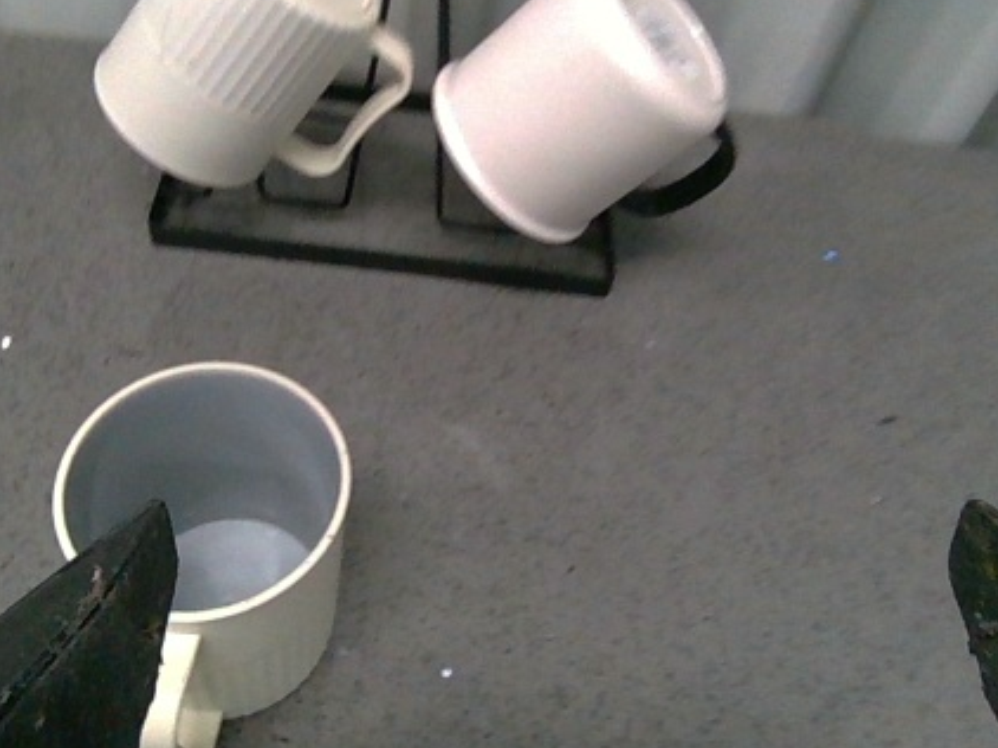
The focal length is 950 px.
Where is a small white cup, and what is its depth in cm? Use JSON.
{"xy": [592, 100], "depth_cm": 35.2}
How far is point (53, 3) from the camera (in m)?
0.540
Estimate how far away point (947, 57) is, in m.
0.582
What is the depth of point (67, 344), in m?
0.405
